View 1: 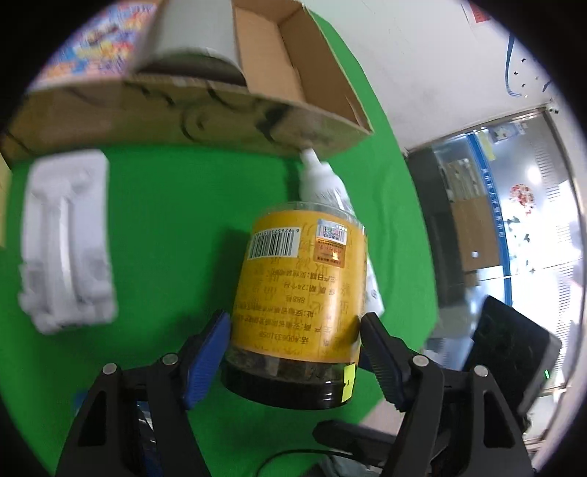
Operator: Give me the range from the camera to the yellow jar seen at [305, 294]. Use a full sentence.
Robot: The camera's distance to the yellow jar seen at [305, 294] comes out to 10.8 centimetres.
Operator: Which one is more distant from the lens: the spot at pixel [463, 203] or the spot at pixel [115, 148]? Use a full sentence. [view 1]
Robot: In terms of distance to the camera, between the spot at pixel [463, 203] and the spot at pixel [115, 148] the larger belongs to the spot at pixel [463, 203].
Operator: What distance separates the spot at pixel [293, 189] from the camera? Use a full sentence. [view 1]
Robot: The depth of the spot at pixel [293, 189] is 21.8 centimetres.
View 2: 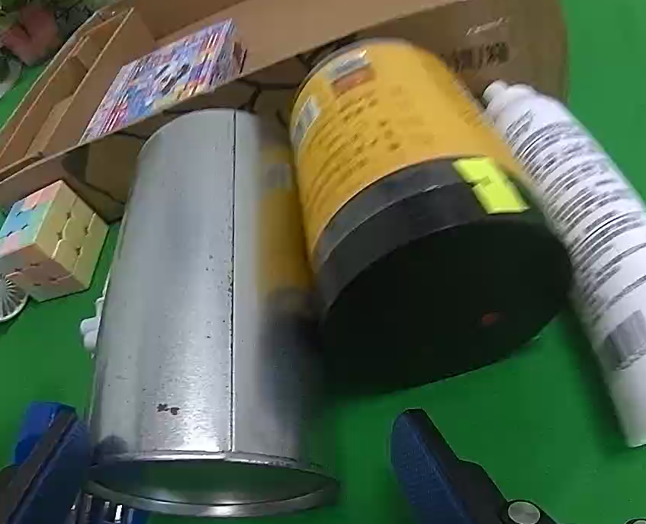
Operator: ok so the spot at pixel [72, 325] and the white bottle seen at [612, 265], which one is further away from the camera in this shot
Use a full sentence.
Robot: Between the white bottle seen at [612, 265] and the spot at pixel [72, 325], the one that lies farther from the camera is the spot at pixel [72, 325].
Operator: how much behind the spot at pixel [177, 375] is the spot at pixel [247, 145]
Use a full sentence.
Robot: The depth of the spot at pixel [247, 145] minus the depth of the spot at pixel [177, 375] comes out to 6.8 centimetres.
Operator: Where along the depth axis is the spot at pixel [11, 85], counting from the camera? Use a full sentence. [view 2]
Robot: Seen from the camera, the spot at pixel [11, 85] lies at a depth of 87.9 centimetres.
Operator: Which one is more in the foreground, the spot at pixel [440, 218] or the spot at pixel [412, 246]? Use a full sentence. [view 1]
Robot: In the depth comparison of the spot at pixel [440, 218] and the spot at pixel [412, 246], the closer one is the spot at pixel [412, 246].
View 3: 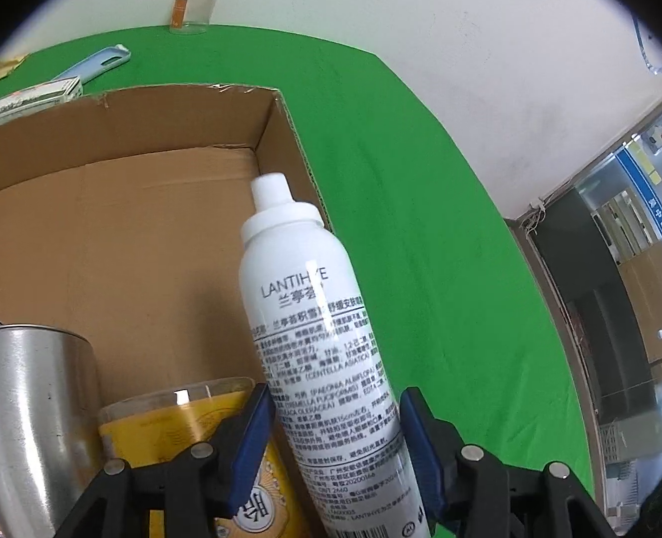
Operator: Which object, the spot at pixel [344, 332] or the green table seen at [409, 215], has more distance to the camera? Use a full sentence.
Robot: Comparing the green table seen at [409, 215] and the spot at pixel [344, 332], the more distant object is the green table seen at [409, 215].
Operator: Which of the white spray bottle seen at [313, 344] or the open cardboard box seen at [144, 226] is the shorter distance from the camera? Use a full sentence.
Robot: In the depth comparison of the white spray bottle seen at [313, 344] and the open cardboard box seen at [144, 226], the closer one is the white spray bottle.
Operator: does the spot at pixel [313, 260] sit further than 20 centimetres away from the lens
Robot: No.
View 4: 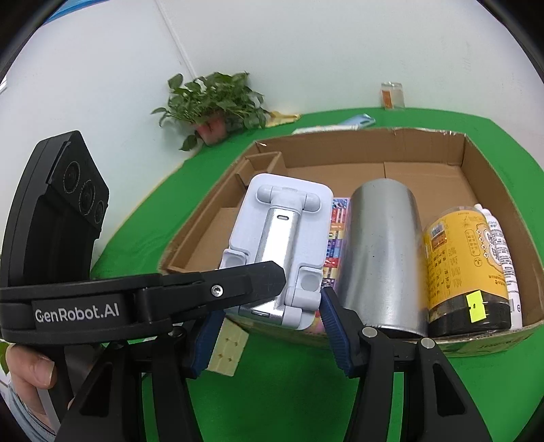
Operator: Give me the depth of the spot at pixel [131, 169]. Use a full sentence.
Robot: Measured from the camera, the spot at pixel [131, 169] is 63.7 centimetres away.
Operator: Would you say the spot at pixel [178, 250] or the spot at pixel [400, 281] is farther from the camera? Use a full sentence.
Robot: From the camera's viewpoint, the farther of the spot at pixel [178, 250] and the spot at pixel [400, 281] is the spot at pixel [178, 250].
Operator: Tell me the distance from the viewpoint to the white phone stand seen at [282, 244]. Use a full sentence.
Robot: The white phone stand seen at [282, 244] appears at a camera distance of 13.0 centimetres.
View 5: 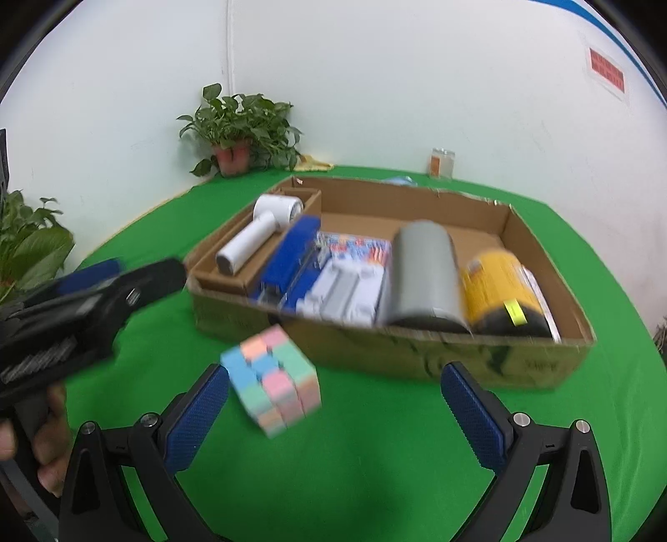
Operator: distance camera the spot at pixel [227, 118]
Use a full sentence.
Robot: The spot at pixel [227, 118] has a depth from the camera of 63.4 centimetres.
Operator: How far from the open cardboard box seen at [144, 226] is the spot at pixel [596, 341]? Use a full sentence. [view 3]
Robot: The direct distance between the spot at pixel [596, 341] and the open cardboard box seen at [144, 226] works out to 237.2 centimetres.
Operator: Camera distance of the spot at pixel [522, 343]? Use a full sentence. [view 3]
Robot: The estimated depth of the spot at pixel [522, 343] from the camera is 32.2 centimetres.
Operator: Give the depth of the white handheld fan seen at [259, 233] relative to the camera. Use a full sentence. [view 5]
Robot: The camera's distance to the white handheld fan seen at [259, 233] comes out to 28.1 centimetres.
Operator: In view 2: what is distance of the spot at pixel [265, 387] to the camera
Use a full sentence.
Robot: The camera's distance to the spot at pixel [265, 387] comes out to 12.8 centimetres.
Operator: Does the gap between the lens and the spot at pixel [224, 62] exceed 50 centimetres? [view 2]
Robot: No.
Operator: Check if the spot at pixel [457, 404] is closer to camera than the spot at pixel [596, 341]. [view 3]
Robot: Yes.
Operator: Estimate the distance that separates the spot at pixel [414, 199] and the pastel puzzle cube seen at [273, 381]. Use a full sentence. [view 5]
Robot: The actual distance between the spot at pixel [414, 199] and the pastel puzzle cube seen at [273, 381] is close to 38.5 centimetres.
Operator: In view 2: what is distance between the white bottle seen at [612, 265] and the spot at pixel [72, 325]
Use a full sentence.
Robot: The vector from the white bottle seen at [612, 265] to the spot at pixel [72, 325] has a length of 29.4 centimetres.
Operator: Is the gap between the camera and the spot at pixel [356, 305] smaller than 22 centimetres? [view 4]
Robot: Yes.
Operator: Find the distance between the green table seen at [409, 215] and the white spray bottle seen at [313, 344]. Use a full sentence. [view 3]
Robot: Between the green table seen at [409, 215] and the white spray bottle seen at [313, 344], the distance is 27.6 centimetres.
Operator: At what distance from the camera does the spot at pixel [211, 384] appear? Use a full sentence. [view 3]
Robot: The distance from the camera to the spot at pixel [211, 384] is 10.1 centimetres.
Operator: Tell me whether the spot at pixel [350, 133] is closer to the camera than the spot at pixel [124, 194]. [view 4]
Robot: Yes.
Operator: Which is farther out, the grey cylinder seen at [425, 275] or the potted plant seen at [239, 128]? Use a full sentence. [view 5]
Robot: Comparing the potted plant seen at [239, 128] and the grey cylinder seen at [425, 275], the more distant object is the potted plant.
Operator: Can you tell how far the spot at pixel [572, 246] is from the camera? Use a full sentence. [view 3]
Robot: The photo places the spot at pixel [572, 246] at a depth of 163.7 centimetres.
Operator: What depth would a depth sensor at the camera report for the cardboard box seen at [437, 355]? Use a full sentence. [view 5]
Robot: The cardboard box seen at [437, 355] is at a depth of 18.3 centimetres.
